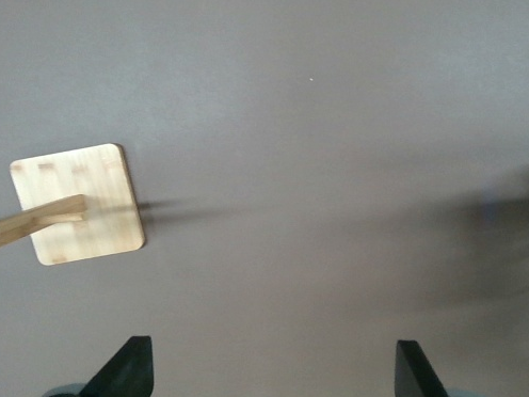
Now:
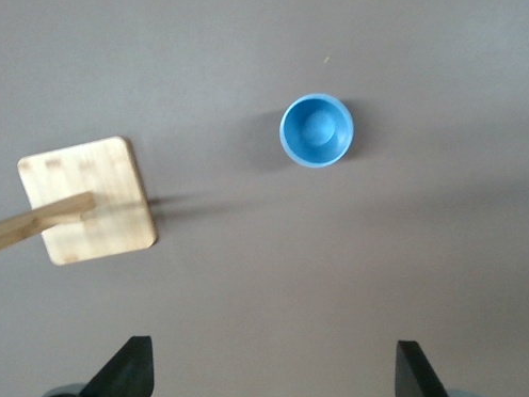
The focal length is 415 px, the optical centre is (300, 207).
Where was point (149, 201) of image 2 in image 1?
[139, 205]
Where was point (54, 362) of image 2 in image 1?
[36, 363]
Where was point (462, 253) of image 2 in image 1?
[432, 259]
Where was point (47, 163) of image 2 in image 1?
[40, 166]
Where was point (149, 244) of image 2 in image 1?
[138, 247]
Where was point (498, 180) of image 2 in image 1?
[465, 193]
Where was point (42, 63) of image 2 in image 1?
[40, 70]
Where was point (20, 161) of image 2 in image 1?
[13, 163]
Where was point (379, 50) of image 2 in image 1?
[360, 72]
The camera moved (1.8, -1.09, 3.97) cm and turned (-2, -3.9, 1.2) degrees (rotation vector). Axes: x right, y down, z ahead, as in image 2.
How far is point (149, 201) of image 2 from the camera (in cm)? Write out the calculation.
Same point in image 1: (139, 205)
Lens distortion: small
Without the rotation = (139, 205) rotated by (2, 3.9, -1.2) degrees = (170, 194)
Disparity in x = 170 − 149 = 21 px
Pixels from centre = 170 − 300 = -130 px
Depth = (focal length × move right − pixels from centre × move ahead) ÷ disparity = (415 × 1.8 − (-130) × 3.97) ÷ 21 = (747 − (-516.1)) ÷ 21 = 1263.1 ÷ 21 = 60.1 cm
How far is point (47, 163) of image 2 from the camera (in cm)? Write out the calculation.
Same point in image 1: (40, 166)
Lens distortion: small
Without the rotation = (40, 166) rotated by (2, 3.9, -1.2) degrees = (76, 158)
Disparity in x = 76 − 47 = 29 px
Pixels from centre = 76 − 300 = -224 px
Depth = (focal length × move right − pixels from centre × move ahead) ÷ disparity = (415 × 1.8 − (-224) × 3.97) ÷ 29 = (747 − (-889.28)) ÷ 29 = 1636.28 ÷ 29 = 56.4 cm
